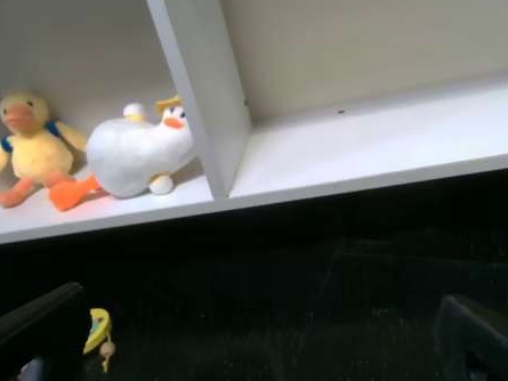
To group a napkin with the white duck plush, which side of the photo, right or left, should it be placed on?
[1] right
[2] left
[2]
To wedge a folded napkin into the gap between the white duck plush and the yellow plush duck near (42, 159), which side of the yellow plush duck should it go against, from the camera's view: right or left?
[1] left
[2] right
[2]
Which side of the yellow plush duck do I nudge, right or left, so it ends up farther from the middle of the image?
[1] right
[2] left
[1]
